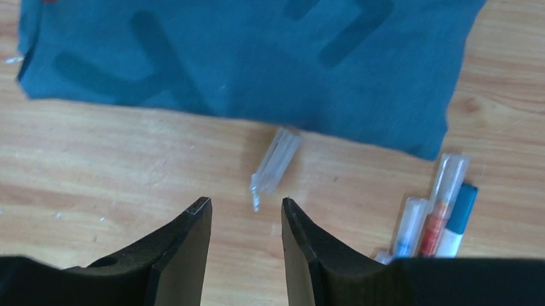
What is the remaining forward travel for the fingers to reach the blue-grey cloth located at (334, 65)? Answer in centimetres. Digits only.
3
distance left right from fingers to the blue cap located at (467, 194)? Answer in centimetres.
right 13
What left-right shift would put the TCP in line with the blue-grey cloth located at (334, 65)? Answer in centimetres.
right 4
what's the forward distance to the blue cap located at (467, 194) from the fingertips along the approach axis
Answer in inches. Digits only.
1
